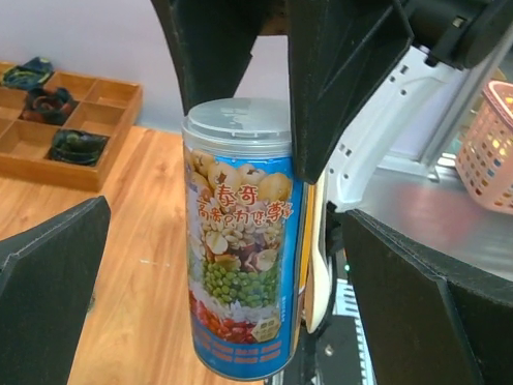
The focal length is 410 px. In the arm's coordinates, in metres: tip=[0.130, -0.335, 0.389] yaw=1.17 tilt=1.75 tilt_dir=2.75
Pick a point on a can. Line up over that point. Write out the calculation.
Can: at (243, 193)
Where the gripper would land: (205, 348)
Offset right in the picture ≈ 0.010 m
Offset up in the picture ≈ 0.024 m
Picture right, in the arm's axes = (cos(yaw), sin(yaw)) = (cos(1.17), sin(1.17)) = (0.390, 0.921)
Picture up, in the arm's axes = (-sin(yaw), cos(yaw)) = (-0.921, 0.390)
Move = offset right × picture right + offset up × picture up = 0.010 × (0.390, 0.921) + 0.024 × (-0.921, 0.390) = (-0.018, 0.019) m
Goal = tip + move = (0.130, -0.335) + (-0.018, 0.019) = (0.112, -0.316) m
Length of the move = √((-0.018)² + 0.019²) = 0.026 m
Lined up to begin with (within 0.02 m)? 0.026 ≥ 0.02, so no
